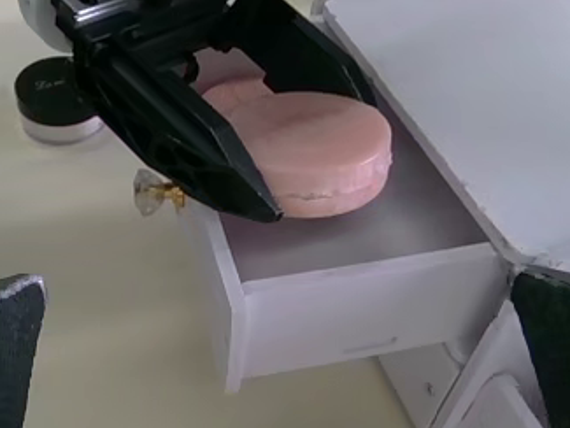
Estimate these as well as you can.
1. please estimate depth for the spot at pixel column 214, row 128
20.3 cm, roughly.
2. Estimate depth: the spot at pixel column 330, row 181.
21.4 cm or so.
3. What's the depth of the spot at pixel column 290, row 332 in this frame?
I'd say 21.5 cm.
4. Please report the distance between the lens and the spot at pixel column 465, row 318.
It's about 24.0 cm away.
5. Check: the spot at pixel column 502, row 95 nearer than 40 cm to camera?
Yes.
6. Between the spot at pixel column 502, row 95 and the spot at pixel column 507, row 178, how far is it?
I'd say 4.7 cm.
